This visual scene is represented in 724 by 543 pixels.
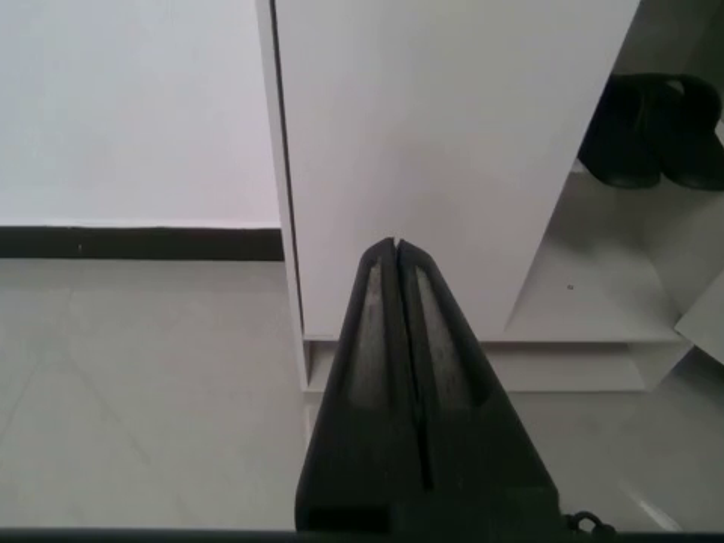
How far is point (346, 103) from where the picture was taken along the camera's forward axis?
338mm

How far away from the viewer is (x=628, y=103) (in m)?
0.51

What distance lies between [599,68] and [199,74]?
0.43 metres

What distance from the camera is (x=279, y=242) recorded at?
734mm

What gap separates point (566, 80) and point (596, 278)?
355mm

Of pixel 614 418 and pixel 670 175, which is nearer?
pixel 670 175

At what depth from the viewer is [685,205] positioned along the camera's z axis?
22.56 inches

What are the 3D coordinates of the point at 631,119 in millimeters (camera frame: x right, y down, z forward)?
(272, -153, 496)

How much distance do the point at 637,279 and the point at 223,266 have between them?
57.4 centimetres

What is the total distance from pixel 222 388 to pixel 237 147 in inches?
12.48

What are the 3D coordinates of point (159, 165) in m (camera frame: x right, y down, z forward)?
(-0.271, -0.142, 0.648)

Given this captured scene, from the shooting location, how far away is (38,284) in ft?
2.37

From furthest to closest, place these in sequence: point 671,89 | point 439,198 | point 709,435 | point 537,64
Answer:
point 709,435, point 671,89, point 439,198, point 537,64

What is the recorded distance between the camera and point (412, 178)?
15.24 inches

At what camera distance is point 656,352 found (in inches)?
25.62

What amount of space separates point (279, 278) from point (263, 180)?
0.15 meters

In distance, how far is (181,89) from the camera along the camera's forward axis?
58.1cm

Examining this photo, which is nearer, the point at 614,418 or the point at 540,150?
the point at 540,150

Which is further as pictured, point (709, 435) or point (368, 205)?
point (709, 435)

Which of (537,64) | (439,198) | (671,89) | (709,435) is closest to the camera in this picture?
(537,64)

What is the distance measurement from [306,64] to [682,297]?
523mm

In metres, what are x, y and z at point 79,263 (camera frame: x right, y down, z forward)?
(-0.437, -0.013, 0.744)

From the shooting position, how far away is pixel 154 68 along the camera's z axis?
56.4 centimetres
